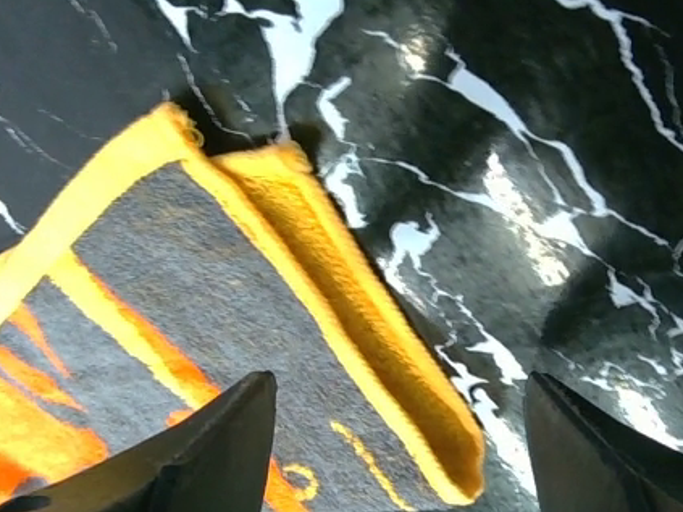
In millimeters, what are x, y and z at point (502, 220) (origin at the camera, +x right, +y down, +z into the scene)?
(34, -7, 131)

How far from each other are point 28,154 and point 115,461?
115 millimetres

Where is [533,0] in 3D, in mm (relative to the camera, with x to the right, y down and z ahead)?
(32, -42, 104)

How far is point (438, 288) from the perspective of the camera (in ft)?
0.49

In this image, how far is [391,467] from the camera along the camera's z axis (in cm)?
18.7

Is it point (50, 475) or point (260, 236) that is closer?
point (260, 236)

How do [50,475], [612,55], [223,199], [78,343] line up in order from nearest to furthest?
[612,55] → [223,199] → [78,343] → [50,475]

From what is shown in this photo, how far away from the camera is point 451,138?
125 millimetres

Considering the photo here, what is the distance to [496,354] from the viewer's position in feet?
0.51

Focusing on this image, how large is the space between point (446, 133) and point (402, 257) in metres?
0.03

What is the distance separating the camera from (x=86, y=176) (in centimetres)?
16.9

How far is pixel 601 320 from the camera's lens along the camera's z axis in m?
0.14

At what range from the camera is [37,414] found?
265 millimetres

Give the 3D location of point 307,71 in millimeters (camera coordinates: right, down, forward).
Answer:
(-6, -36, 130)

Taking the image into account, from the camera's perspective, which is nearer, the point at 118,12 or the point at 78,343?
the point at 118,12

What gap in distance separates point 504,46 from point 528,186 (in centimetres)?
2.8

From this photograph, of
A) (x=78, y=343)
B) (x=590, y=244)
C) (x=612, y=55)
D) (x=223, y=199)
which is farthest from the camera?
(x=78, y=343)

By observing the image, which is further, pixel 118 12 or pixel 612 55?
pixel 118 12

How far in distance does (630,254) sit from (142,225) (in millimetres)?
119

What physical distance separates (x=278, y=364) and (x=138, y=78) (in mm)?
83

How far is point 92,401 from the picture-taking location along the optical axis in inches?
9.54

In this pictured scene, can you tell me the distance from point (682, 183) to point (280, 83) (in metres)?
0.08

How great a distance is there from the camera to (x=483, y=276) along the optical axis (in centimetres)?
14.2
